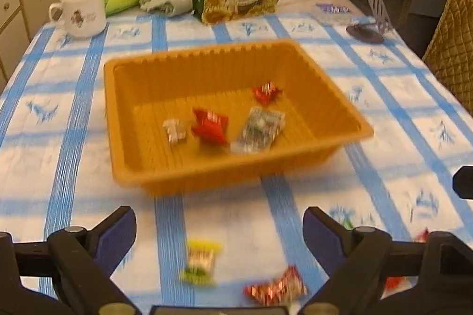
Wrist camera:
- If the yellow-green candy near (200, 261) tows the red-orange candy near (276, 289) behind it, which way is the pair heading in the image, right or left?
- left
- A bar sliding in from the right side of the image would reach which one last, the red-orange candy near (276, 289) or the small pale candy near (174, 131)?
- the small pale candy
